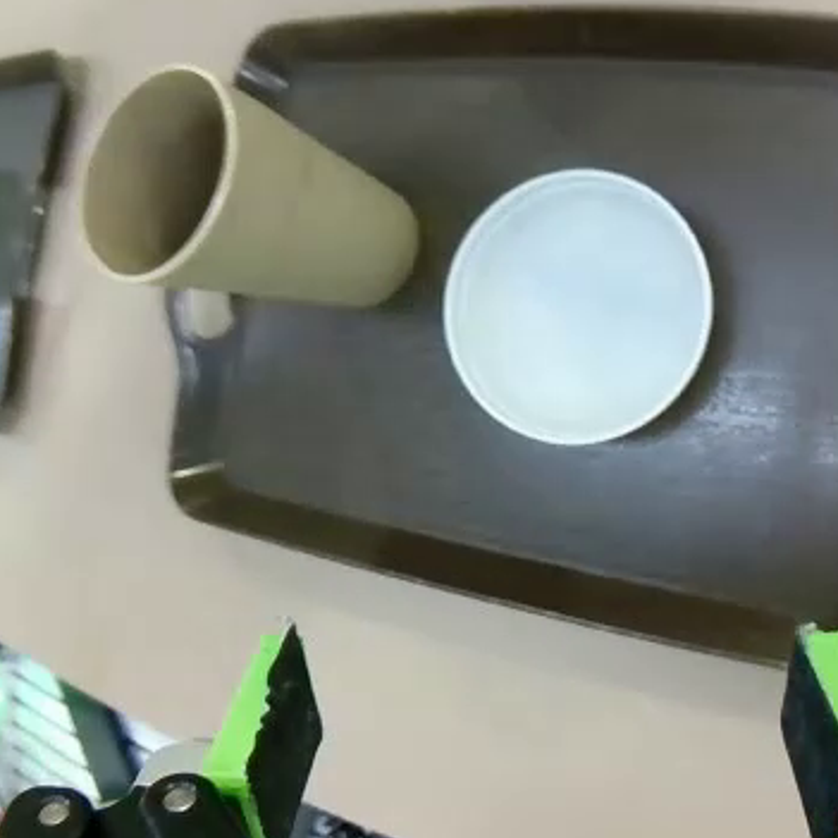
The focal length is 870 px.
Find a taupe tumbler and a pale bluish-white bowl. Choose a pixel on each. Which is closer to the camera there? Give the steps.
Taupe tumbler: pixel (244, 199), depth ≈ 29.4 cm
Pale bluish-white bowl: pixel (581, 304), depth ≈ 38.3 cm
Depths: 29.4 < 38.3
Closer to the camera: taupe tumbler
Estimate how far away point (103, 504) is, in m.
0.519
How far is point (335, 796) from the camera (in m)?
0.455
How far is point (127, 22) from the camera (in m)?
0.531
